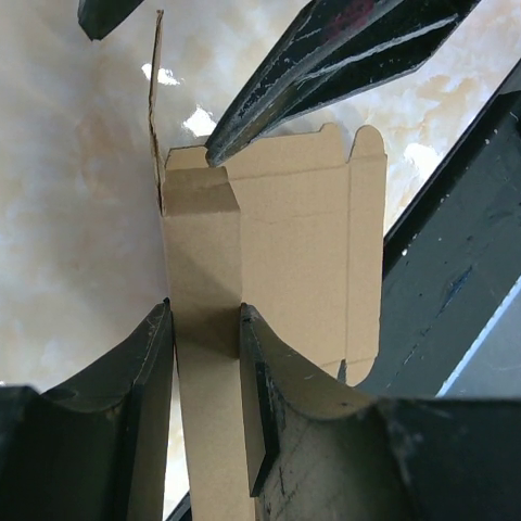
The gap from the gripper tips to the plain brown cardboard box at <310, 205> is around 12.1 cm.
